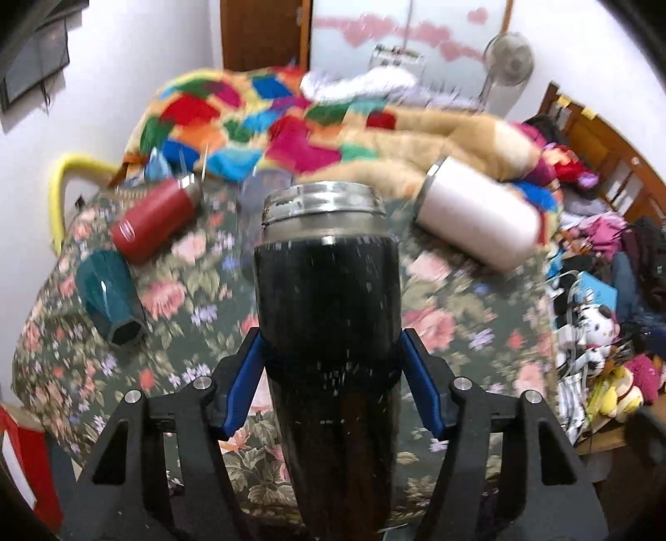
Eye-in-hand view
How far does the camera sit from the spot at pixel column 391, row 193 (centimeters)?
The spot at pixel column 391, row 193 sits about 46.7 cm away.

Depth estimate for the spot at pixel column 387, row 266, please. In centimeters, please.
I'd say 9.5 cm.

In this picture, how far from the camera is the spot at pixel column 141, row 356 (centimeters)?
The camera is 18.8 cm from the spot at pixel column 141, row 356.

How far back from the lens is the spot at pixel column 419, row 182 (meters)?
Close to 0.490 m.

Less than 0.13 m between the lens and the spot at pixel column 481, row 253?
No

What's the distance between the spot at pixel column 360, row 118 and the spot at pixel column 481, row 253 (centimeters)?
53.2 cm or so.

